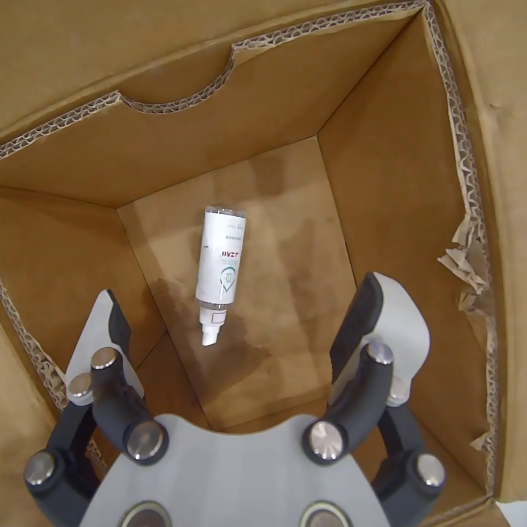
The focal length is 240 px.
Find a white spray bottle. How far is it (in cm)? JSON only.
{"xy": [221, 257], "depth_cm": 21.8}
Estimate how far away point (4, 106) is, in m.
0.08
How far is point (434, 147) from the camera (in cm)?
10.7
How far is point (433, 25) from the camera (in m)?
0.09
